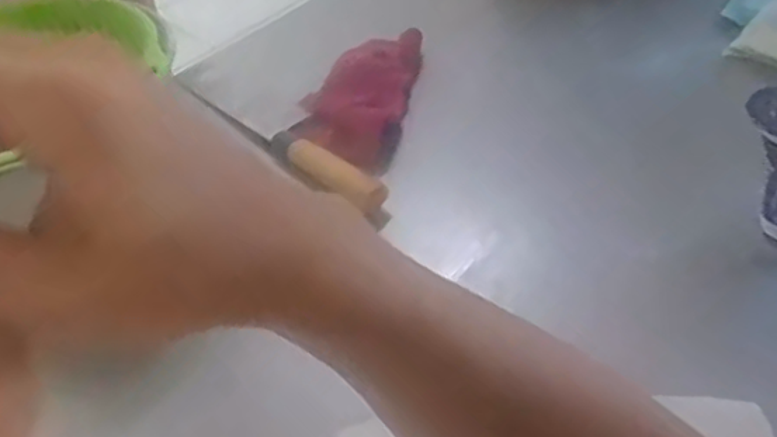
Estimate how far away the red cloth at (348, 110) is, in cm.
74.8
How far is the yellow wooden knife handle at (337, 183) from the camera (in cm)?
65.8
